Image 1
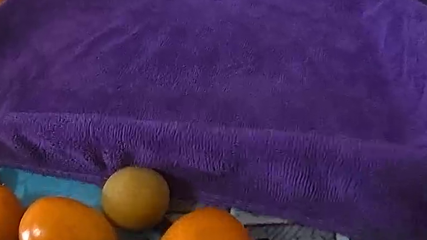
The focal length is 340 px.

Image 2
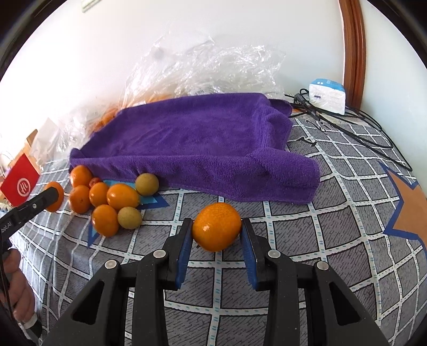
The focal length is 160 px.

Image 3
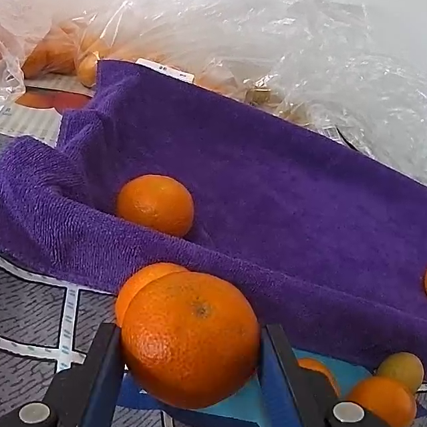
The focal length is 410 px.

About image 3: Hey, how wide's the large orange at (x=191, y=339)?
Close to 3.7 cm.
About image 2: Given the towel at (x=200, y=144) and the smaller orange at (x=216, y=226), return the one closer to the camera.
The smaller orange is closer to the camera.
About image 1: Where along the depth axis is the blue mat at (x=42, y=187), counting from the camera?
Roughly 15.7 cm from the viewpoint.
